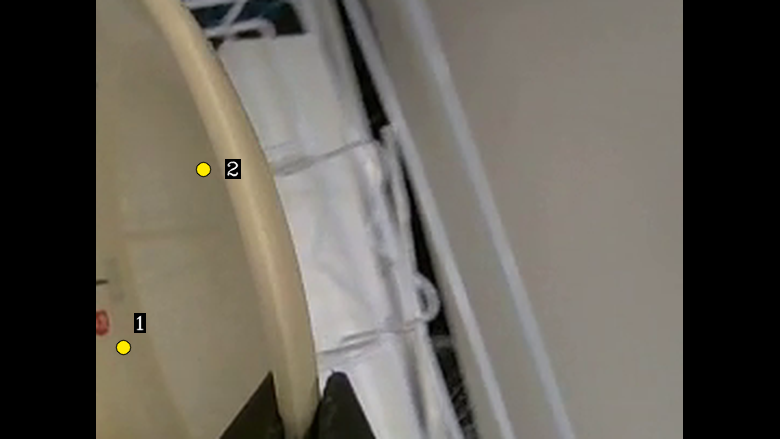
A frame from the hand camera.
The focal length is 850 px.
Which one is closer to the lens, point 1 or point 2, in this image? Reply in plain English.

The nearer one is point 2.

